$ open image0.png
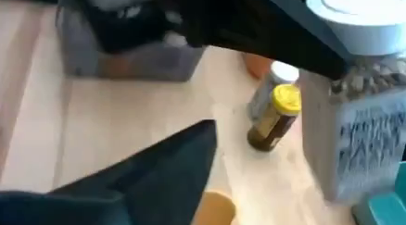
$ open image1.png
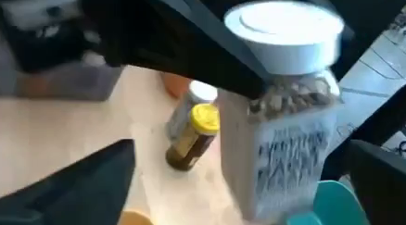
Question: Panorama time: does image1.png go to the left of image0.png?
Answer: no

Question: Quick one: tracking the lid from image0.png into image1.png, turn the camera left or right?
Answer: left

